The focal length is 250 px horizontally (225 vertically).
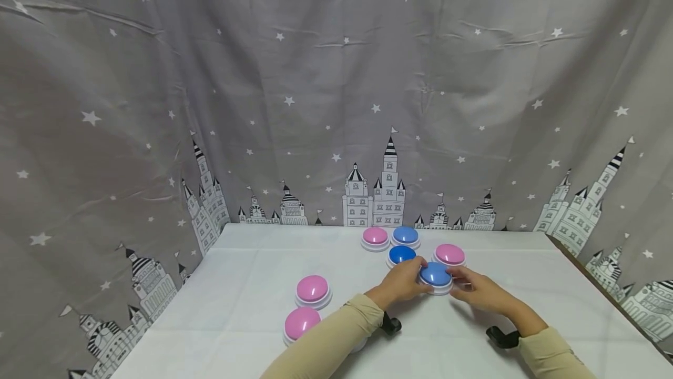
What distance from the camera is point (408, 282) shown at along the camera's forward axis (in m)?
0.531

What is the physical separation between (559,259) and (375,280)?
19.31 inches

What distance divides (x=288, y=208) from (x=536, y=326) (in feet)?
2.144

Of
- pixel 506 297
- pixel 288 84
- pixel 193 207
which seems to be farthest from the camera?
pixel 193 207

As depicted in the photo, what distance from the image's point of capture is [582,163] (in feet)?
2.144

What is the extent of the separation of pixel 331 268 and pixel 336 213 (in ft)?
0.671

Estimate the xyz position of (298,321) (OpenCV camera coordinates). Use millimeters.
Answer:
(-100, 299, 518)

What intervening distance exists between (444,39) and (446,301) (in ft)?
2.078

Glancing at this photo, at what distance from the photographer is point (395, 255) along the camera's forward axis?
67.3cm

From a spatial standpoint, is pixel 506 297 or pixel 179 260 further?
pixel 179 260

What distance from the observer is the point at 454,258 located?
2.184 ft

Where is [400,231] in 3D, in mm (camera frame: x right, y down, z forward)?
(155, 137, 745)

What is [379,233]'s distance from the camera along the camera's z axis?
75.0cm

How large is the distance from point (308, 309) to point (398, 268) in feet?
0.697

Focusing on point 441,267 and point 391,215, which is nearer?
point 441,267

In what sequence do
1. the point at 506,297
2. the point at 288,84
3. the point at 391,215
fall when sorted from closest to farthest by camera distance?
1. the point at 506,297
2. the point at 288,84
3. the point at 391,215

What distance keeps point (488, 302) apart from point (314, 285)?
0.361 m

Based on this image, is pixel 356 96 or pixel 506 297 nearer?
pixel 506 297

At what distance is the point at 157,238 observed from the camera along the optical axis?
54.5 centimetres

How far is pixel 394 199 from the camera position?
76.7 cm

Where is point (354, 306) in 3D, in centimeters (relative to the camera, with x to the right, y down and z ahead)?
(1.3, 23.8, 46.4)

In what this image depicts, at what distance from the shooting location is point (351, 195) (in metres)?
0.768

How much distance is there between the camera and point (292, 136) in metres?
0.668
